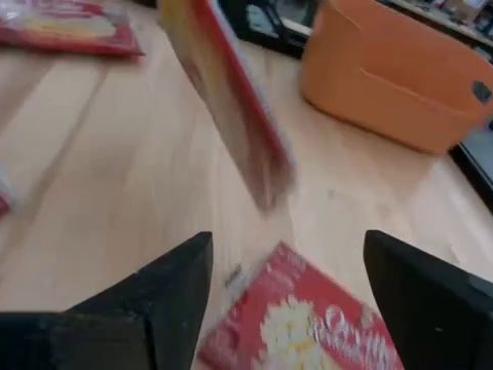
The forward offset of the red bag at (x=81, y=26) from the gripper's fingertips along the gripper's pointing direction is 11 in.
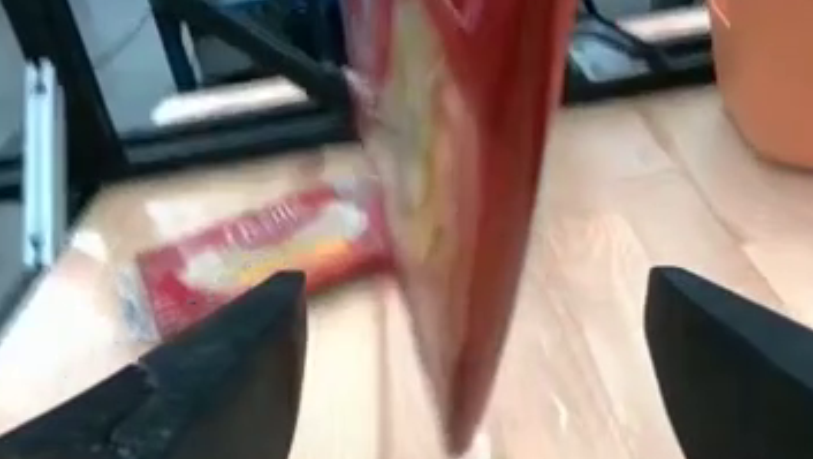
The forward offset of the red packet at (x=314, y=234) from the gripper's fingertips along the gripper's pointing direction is 12 in.
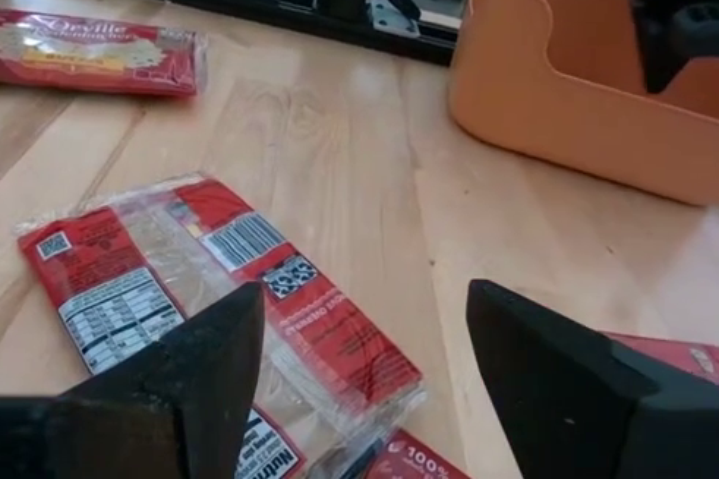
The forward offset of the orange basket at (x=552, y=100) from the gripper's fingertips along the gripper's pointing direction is 10 in.
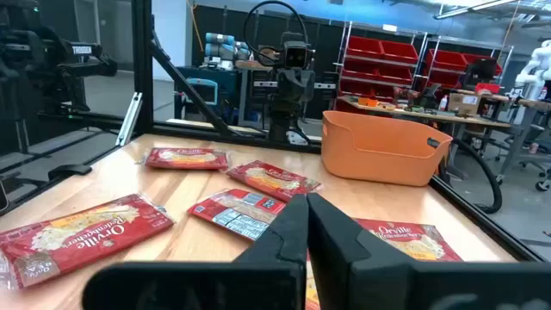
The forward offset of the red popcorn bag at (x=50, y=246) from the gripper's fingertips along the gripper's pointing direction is 6 in.
